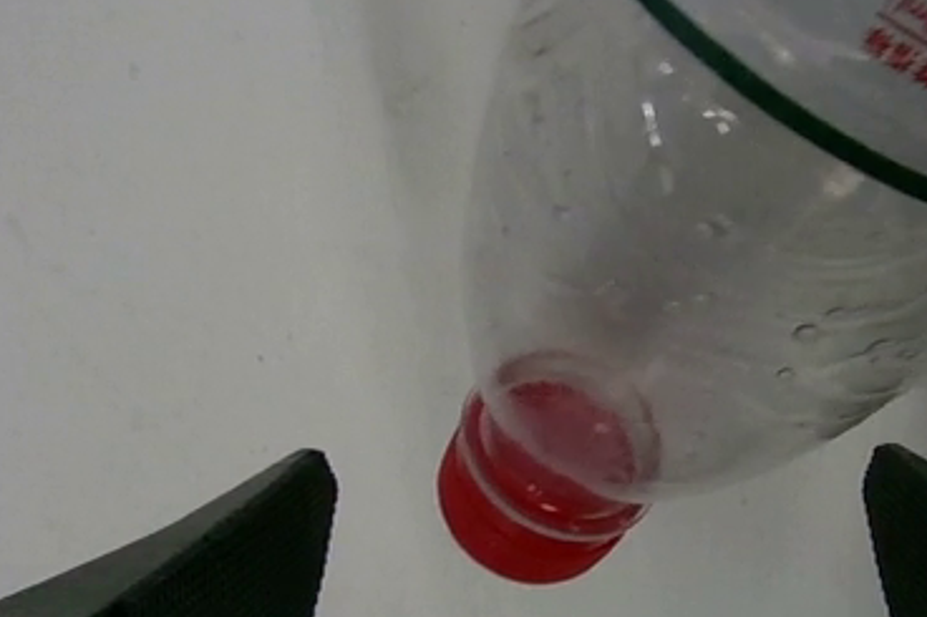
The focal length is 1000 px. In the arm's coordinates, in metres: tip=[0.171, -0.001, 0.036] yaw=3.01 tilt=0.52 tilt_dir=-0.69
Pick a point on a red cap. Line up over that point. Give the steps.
Red cap: pixel (527, 522)
Going straight down, the gripper lands at: (602, 457)
Error right in the image ≈ -0.007 m
Error up in the image ≈ -0.007 m
Image right, in the arm's axes = (cos(yaw), sin(yaw)) = (cos(3.01), sin(3.01)) = (-0.991, 0.131)
Image up, in the arm's axes = (-sin(yaw), cos(yaw)) = (-0.131, -0.991)
Move = error right × image right + error up × image up = -0.007 × (-0.991, 0.131) + (-0.007) × (-0.131, -0.991) = (0.008, 0.006) m
New position = tip + move = (0.171, -0.001) + (0.008, 0.006) = (0.179, 0.005) m
Length of the move = √(0.008² + 0.006²) = 0.010 m
Already lined up (within 0.02 m)? 0.010 < 0.02, so yes
